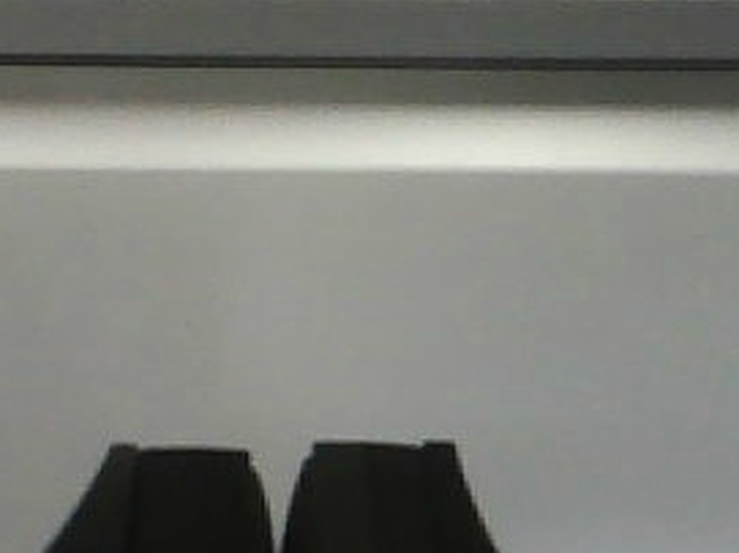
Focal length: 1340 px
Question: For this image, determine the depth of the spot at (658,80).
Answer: Approx. 30.5 centimeters.

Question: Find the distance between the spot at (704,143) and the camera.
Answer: Approx. 30.8 centimeters.

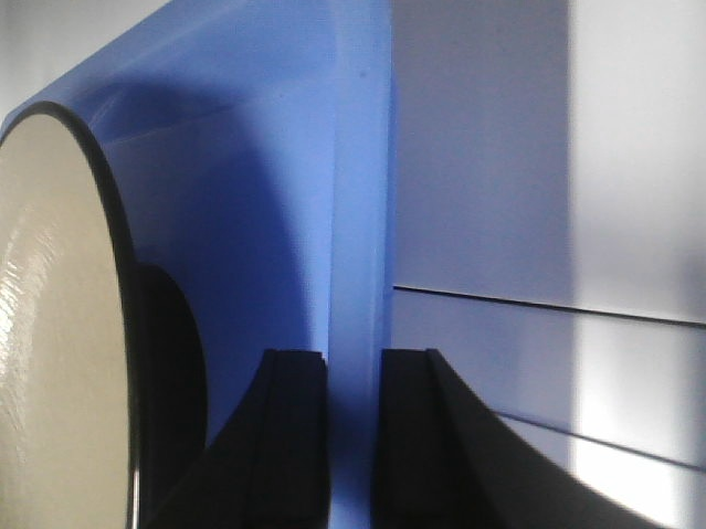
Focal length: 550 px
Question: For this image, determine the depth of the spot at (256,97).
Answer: Approx. 18.1 centimeters.

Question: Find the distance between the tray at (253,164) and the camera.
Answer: Approx. 18.6 centimeters.

